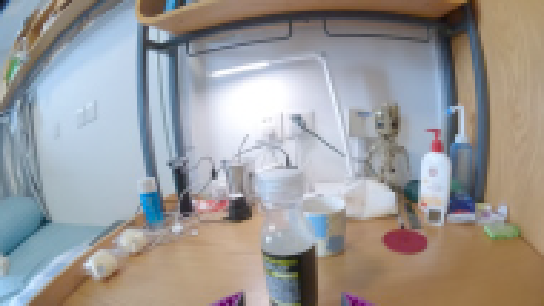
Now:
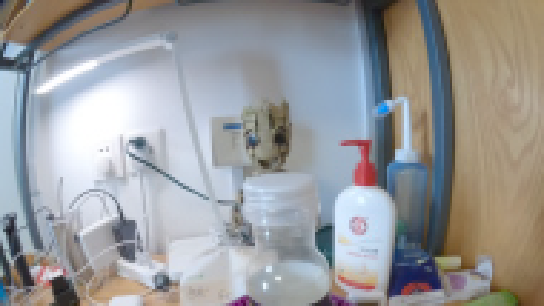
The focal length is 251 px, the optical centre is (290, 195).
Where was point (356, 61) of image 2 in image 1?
[435, 73]
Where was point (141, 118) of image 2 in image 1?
[296, 102]
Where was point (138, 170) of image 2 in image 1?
[296, 135]
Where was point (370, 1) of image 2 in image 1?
[443, 33]
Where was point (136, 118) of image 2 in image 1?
[292, 102]
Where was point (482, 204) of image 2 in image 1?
[502, 171]
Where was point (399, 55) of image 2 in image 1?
[461, 72]
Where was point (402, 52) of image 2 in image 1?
[463, 71]
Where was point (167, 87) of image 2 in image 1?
[315, 84]
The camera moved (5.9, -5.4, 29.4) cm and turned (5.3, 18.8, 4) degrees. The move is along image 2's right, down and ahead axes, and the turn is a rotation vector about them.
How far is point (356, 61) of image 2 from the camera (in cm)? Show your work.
In image 1: (435, 73)
Lens distortion: too large to triangulate
Estimated depth ≈ 48.6 cm
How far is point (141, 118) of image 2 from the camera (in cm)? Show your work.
In image 1: (296, 102)
Lens distortion: too large to triangulate
Estimated depth ≈ 41.2 cm
